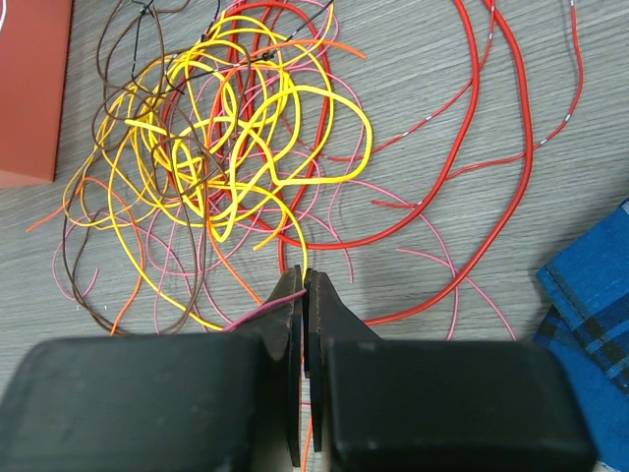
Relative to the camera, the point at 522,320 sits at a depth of 180 mm.
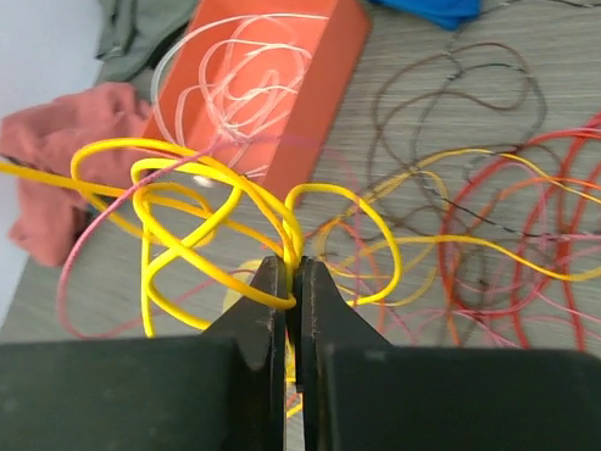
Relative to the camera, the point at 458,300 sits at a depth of 323 mm.
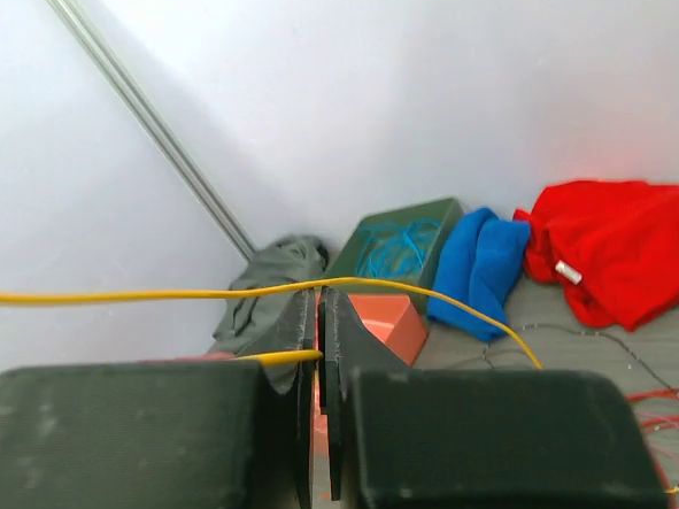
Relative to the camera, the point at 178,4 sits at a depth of 681 mm.
